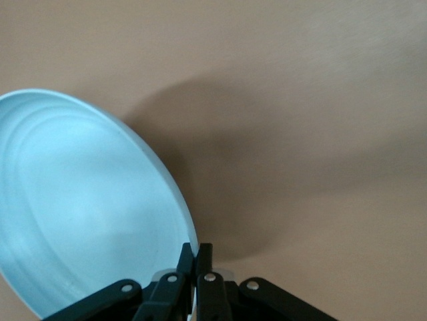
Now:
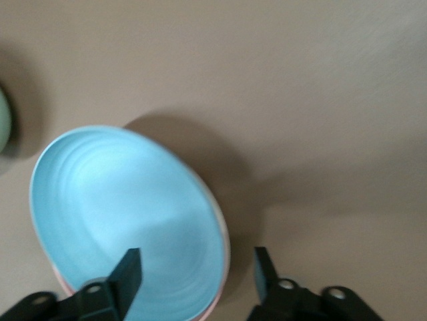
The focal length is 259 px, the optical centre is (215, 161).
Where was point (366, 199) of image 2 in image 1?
[241, 187]
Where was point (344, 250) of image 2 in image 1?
[225, 224]
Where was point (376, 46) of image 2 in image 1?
[251, 73]
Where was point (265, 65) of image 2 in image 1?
[172, 76]
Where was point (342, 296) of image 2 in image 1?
on the gripper
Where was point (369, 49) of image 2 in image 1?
[246, 74]
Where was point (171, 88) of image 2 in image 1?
[97, 85]
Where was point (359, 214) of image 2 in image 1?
[236, 197]
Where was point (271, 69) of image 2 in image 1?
[176, 80]
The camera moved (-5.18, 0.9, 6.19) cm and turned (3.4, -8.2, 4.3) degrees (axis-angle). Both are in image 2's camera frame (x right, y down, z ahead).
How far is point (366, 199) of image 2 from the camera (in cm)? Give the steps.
Same point in image 1: (241, 187)
Lens distortion: small
Corrected for the turn = (241, 187) rotated by (-3.4, 8.2, -4.3) degrees = (282, 200)
Shift in x = 282 − 366 = -84 px
Pixels from centre = 282 − 215 = 67 px
Depth = (focal length × move right − pixels from centre × move ahead) ÷ shift = (259 × (-5.18) − 67 × 6.19) ÷ (-84) = (-1341.62 − 414.73) ÷ (-84) = -1756.35 ÷ (-84) = 20.9 cm
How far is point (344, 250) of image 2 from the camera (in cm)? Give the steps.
Same point in image 1: (225, 224)
Lens distortion: small
Corrected for the turn = (225, 224) rotated by (-3.4, 8.2, -4.3) degrees = (269, 239)
Shift in x = 269 − 344 = -75 px
Pixels from centre = 269 − 215 = 54 px
Depth = (focal length × move right − pixels from centre × move ahead) ÷ shift = (259 × (-5.18) − 54 × 6.19) ÷ (-75) = (-1341.62 − 334.26) ÷ (-75) = -1675.88 ÷ (-75) = 22.3 cm
